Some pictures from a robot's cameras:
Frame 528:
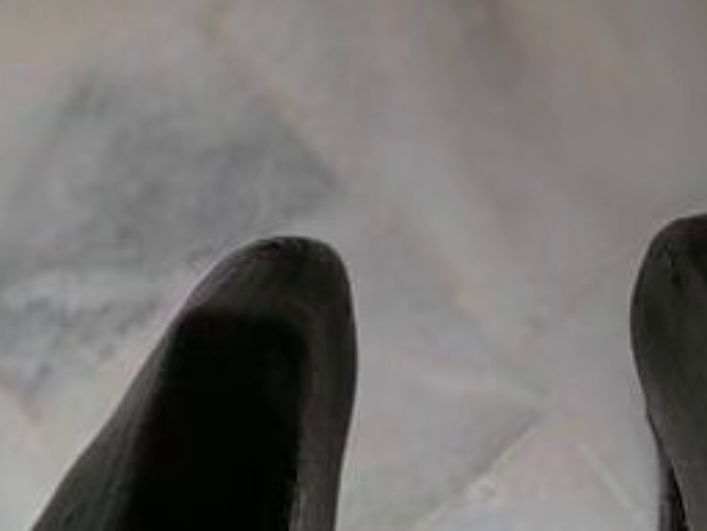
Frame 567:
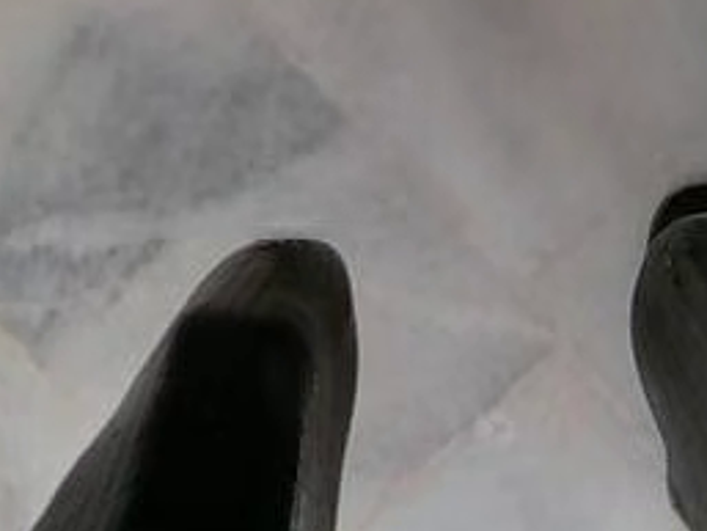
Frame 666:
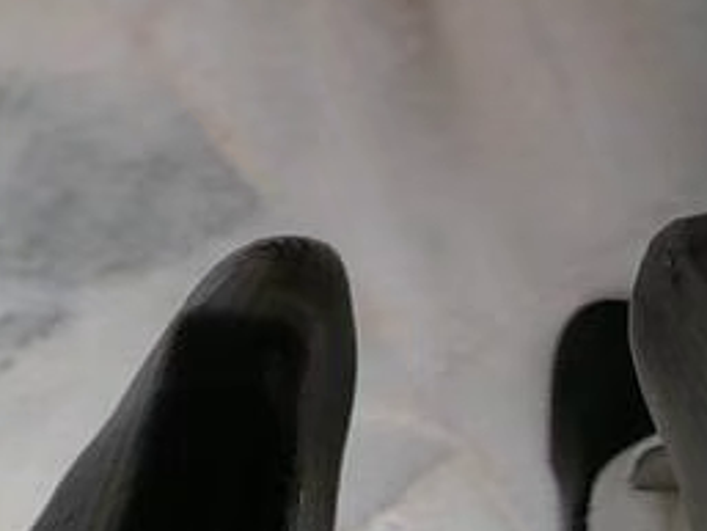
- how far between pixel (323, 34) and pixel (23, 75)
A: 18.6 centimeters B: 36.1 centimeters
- A
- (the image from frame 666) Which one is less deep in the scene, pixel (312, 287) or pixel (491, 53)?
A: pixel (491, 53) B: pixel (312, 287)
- B
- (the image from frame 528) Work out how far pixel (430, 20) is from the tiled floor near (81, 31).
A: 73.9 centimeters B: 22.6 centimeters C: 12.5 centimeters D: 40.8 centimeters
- B
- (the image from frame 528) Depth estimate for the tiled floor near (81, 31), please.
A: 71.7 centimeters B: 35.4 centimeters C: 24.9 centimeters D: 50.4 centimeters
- A
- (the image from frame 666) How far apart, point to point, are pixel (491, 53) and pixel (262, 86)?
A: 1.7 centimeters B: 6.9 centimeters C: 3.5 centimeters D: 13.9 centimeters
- D
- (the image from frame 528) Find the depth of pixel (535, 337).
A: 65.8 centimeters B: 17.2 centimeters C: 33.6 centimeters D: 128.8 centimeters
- A
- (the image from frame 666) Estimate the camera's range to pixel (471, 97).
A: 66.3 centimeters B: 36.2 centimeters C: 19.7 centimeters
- A
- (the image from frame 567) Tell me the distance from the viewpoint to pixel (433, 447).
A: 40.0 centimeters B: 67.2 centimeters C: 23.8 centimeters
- B
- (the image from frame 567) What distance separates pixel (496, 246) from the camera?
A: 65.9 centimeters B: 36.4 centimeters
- A
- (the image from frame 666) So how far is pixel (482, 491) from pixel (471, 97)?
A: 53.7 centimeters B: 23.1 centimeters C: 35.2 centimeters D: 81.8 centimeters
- B
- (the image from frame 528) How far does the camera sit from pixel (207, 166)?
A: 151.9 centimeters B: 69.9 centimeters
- B
